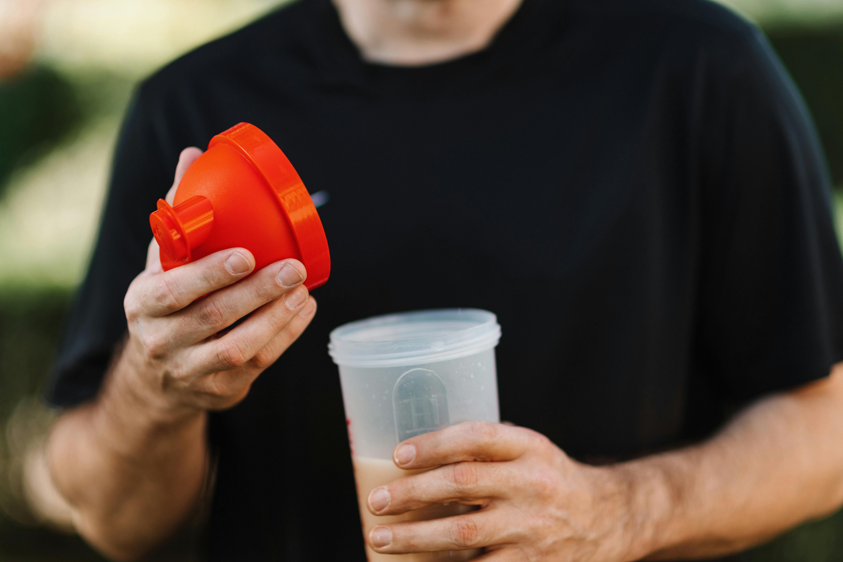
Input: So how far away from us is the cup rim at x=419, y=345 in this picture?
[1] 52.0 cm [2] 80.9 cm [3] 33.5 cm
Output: 1
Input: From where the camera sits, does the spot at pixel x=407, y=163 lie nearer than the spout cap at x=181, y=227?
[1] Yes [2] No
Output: 2
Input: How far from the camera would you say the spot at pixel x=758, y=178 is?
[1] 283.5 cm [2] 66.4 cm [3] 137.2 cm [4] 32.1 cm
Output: 2
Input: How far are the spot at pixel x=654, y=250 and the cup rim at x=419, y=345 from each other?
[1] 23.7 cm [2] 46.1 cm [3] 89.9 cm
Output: 1
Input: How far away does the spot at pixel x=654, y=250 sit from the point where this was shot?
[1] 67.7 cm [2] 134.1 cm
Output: 1
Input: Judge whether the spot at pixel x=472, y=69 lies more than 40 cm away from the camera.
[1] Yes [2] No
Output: 1
